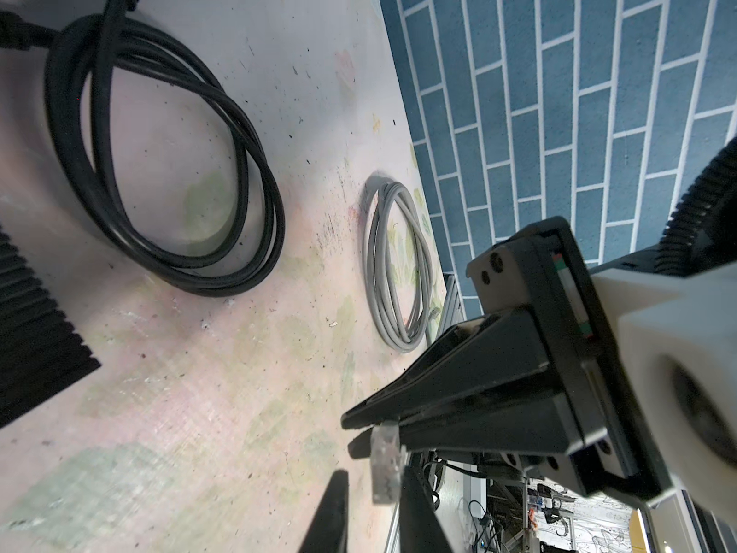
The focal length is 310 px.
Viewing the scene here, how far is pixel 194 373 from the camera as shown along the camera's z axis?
0.489 feet

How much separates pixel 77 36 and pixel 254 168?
9.0 cm

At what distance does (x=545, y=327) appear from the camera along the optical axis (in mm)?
99

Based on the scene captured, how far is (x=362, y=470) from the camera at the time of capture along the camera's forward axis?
0.895ft

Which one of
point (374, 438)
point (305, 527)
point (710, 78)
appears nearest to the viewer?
point (374, 438)

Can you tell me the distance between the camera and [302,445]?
209 mm

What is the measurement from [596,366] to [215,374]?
16.7 centimetres

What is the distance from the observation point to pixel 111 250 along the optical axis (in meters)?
0.126

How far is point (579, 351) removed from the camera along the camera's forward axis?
0.319 feet

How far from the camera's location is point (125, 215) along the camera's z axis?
124 millimetres

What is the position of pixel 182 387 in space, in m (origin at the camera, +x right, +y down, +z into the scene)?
(-0.088, 0.049, 0.143)

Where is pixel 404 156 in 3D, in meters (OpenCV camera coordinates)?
(0.049, -0.150, 0.437)

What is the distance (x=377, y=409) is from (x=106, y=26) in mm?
160

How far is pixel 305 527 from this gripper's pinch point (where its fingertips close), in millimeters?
160

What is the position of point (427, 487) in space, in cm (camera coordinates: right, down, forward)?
(7.2, 23.9, 35.5)

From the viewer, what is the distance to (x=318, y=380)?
231mm

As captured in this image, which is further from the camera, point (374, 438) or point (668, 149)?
point (668, 149)

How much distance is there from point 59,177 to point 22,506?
0.343ft

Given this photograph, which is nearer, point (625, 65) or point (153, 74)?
point (153, 74)

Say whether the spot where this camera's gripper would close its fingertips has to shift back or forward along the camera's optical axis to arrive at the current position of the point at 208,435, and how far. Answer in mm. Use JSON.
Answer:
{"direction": "forward", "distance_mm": 61}

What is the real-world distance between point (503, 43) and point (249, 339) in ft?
1.579

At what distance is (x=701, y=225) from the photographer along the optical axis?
0.383ft

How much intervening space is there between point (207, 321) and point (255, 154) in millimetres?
93

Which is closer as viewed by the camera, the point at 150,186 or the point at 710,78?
the point at 150,186

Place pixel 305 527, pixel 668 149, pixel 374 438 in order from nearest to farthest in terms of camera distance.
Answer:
pixel 374 438
pixel 305 527
pixel 668 149

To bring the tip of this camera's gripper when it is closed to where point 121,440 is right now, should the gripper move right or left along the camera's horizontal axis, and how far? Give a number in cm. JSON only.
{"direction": "left", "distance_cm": 9.9}

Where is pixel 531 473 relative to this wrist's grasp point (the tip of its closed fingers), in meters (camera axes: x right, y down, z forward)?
(0.060, 0.009, 0.018)
